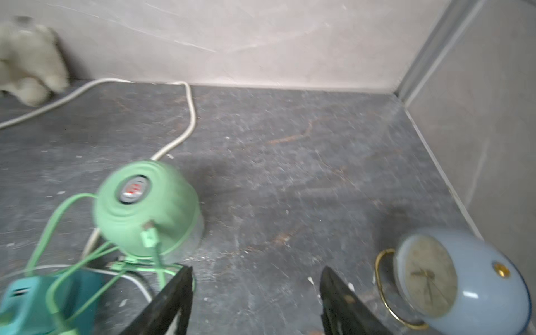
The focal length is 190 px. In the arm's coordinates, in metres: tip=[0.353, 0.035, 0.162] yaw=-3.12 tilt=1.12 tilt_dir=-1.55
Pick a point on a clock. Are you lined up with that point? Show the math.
Clock: pixel (461, 281)
Spot straight below the gripper: (258, 301)
Error right in the picture ≈ 0.165 m
Error up in the picture ≈ 0.008 m
Picture right, in the arm's axes = (cos(yaw), sin(yaw)) = (cos(-3.12), sin(-3.12)) = (-1.000, -0.022)
Picture up, in the arm's axes = (-sin(yaw), cos(yaw)) = (0.022, -1.000)
Move = error right × picture right + error up × picture up = 0.165 × (-1.000, -0.022) + 0.008 × (0.022, -1.000) = (-0.165, -0.012) m
Target = tip + move = (0.353, 0.035) + (-0.165, -0.012) = (0.188, 0.023) m
Distance to move = √((-0.165)² + (-0.012)²) = 0.165 m
Lined up (within 0.02 m)? 0.165 ≥ 0.02, so no
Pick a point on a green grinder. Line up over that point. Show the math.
Green grinder: pixel (145, 208)
Spot straight below the gripper: (258, 301)
Error right in the picture ≈ -0.099 m
Error up in the picture ≈ 0.054 m
Picture right, in the arm's axes = (cos(yaw), sin(yaw)) = (cos(-3.12), sin(-3.12)) = (-1.000, -0.022)
Picture up, in the arm's axes = (-sin(yaw), cos(yaw)) = (0.022, -1.000)
Move = error right × picture right + error up × picture up = -0.099 × (-1.000, -0.022) + 0.054 × (0.022, -1.000) = (0.100, -0.052) m
Target = tip + move = (0.353, 0.035) + (0.100, -0.052) = (0.453, -0.017) m
Distance to move = √(0.100² + (-0.052)²) = 0.113 m
Lined up to begin with (within 0.02 m)? 0.113 ≥ 0.02, so no
